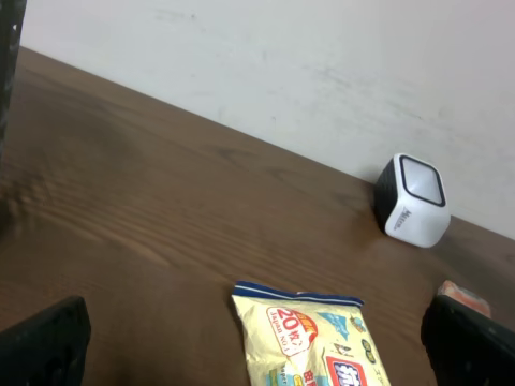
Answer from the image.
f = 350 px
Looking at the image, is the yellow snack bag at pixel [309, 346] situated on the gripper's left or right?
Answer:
Right.
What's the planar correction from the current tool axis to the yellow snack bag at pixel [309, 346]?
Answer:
0.043 meters right, 0.139 meters down.
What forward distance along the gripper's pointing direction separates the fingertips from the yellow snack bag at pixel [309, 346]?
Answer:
Approx. 0.107 meters.
